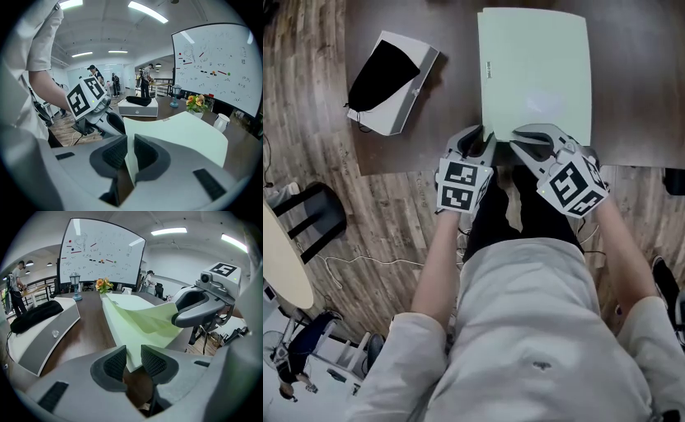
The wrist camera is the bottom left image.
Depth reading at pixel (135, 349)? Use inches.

4.7 in.

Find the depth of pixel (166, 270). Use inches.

97.4 in.

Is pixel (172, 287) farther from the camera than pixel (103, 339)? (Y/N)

Y.

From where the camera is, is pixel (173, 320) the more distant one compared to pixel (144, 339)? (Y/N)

N.

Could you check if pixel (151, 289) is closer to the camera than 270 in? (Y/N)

Y.

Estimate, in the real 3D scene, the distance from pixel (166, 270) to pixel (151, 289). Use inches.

50.6 in.

